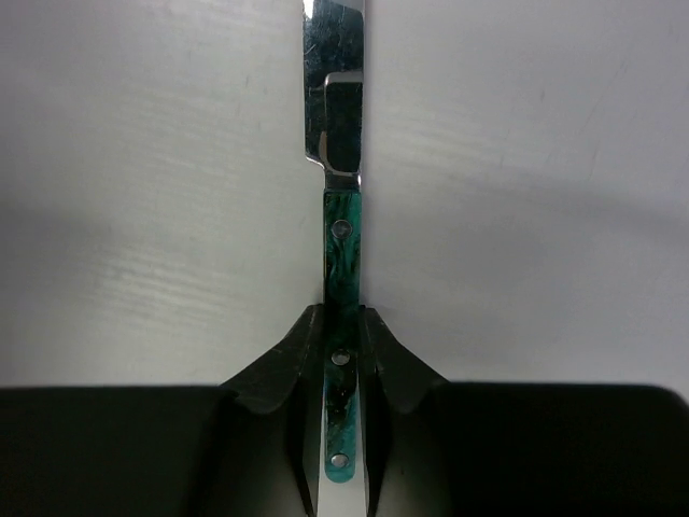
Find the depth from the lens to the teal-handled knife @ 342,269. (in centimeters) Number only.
14.0

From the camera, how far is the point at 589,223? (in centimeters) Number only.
14.1

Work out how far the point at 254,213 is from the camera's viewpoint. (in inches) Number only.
5.5

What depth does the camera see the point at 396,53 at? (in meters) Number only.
0.124

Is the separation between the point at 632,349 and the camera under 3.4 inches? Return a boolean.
false

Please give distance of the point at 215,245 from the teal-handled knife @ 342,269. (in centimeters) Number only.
4.3

